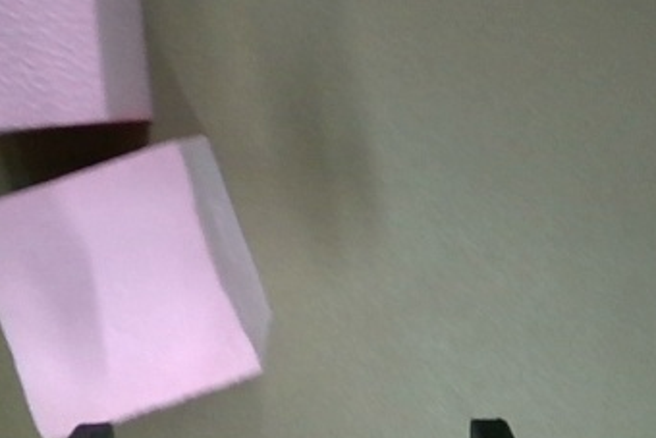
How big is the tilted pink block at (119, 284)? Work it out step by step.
Physical size ≈ 6.2 cm
Edges: (81, 172), (161, 405)
Size in the image = √((161 - 81)² + (405 - 172)²) = 246 px
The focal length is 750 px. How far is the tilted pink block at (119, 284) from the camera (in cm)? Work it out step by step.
Distance = focal length · physical size / size in the image = 750 · 6.2 / 246 = 18.9 cm
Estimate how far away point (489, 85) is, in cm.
25.0
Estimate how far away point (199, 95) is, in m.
0.244
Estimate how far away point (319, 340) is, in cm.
25.3
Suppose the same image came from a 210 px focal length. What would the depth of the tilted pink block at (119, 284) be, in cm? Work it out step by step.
Distance = focal length · physical size / size in the image = 210 · 6.2 / 246 = 5.3 cm
